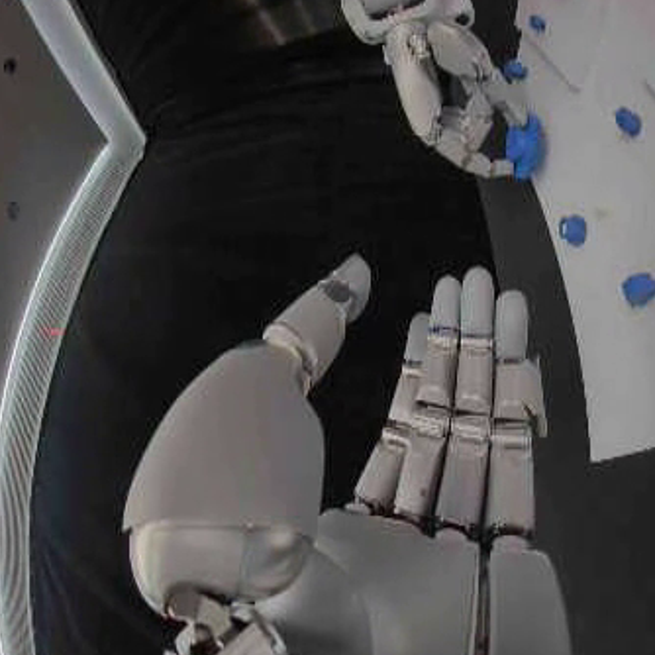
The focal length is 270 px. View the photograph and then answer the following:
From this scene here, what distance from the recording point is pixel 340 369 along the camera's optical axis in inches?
25.47

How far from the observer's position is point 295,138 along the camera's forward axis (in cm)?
102.8

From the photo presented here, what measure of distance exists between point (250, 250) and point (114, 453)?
2.306 feet

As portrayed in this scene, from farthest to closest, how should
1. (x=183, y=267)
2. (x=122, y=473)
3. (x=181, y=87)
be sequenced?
(x=181, y=87) → (x=183, y=267) → (x=122, y=473)

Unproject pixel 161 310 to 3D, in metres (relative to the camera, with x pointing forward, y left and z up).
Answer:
(0.823, 0.572, 0.056)

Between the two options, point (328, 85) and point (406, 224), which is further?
point (328, 85)

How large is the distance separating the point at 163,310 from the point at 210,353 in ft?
0.878

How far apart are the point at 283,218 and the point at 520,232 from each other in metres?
0.721

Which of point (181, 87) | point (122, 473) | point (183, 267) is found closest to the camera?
point (122, 473)

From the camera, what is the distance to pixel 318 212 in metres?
0.848

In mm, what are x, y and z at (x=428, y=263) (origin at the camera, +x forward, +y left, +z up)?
(716, -284, 148)

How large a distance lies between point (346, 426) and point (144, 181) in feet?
4.698

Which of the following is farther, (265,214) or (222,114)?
(222,114)

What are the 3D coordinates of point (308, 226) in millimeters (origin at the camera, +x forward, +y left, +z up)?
(834, 60, 259)

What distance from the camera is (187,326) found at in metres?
0.779

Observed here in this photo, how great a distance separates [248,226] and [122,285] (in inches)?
23.18

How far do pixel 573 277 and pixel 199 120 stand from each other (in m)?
1.716

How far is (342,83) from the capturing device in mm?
1144

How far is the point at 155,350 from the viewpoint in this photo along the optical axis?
771 millimetres

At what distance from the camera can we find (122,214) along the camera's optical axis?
110.9 centimetres

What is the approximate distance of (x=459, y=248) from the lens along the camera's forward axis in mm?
714

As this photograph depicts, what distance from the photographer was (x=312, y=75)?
1.156 m

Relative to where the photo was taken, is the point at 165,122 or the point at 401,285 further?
the point at 165,122
